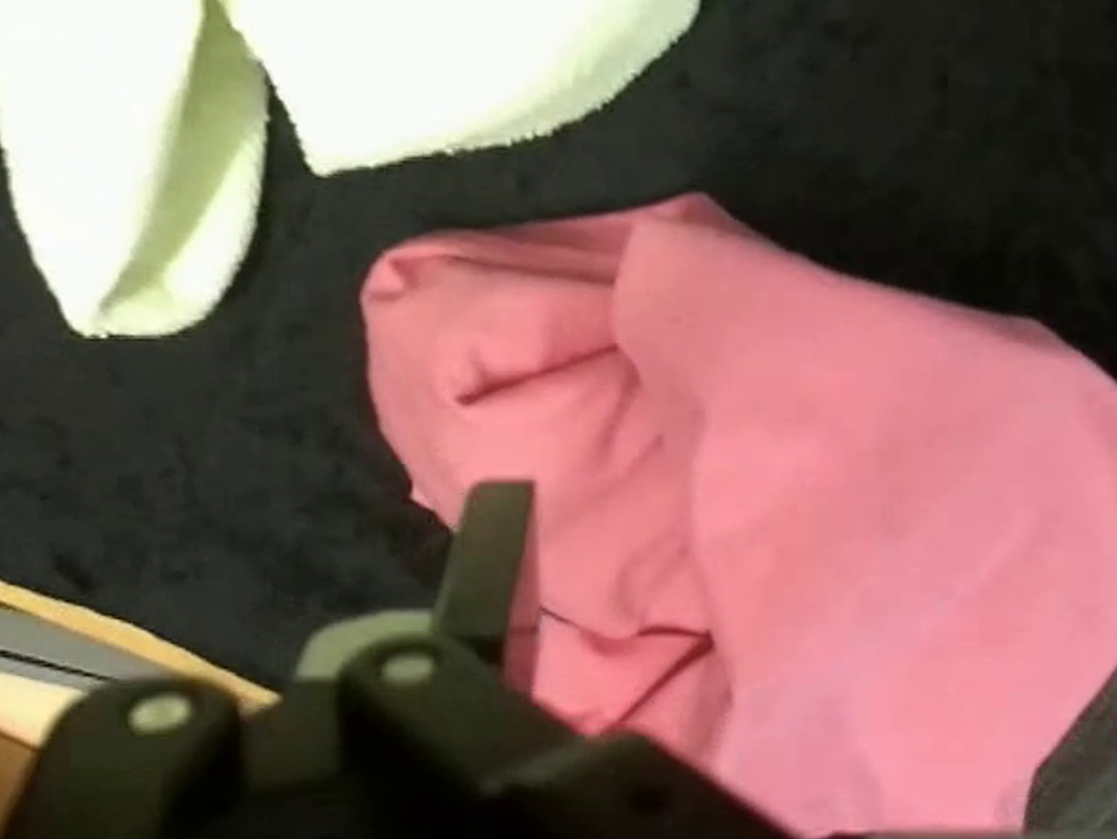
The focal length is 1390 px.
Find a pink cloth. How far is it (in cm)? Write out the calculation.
Position in the image: (877, 519)
Edge pixels: (365, 314), (1110, 671)
Span in the image = sqrt((1110 - 365)**2 + (671 - 314)**2) = 826 px
Real span ~ 18.7 cm
Depth = focal length * real span / span in the image = 1390 * 18.7 / 826 = 31.5 cm
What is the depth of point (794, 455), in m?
0.282
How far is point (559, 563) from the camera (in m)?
0.320
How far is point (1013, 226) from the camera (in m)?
0.317
